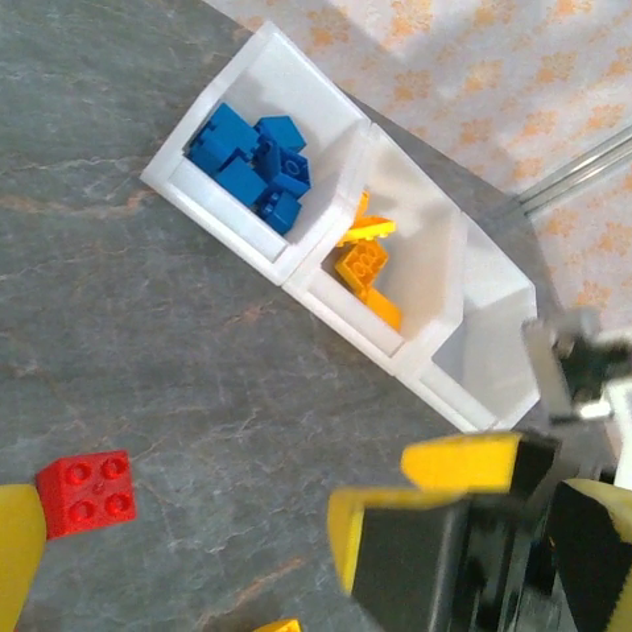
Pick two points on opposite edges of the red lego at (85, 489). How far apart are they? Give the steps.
Actual size ≈ 3.2 cm
Edge pixels: (78, 455), (95, 528)
Apparent size = √((95 - 78)² + (528 - 455)²) = 75 px
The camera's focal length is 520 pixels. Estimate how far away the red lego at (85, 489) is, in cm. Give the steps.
Depth = focal length · actual size / apparent size = 520 · 3.2 / 75 = 22.2 cm
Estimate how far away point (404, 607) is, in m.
0.175
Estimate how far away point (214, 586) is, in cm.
28.2
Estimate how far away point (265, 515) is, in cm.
32.0
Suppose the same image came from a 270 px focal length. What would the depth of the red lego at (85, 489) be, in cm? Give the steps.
Depth = focal length · actual size / apparent size = 270 · 3.2 / 75 = 11.5 cm
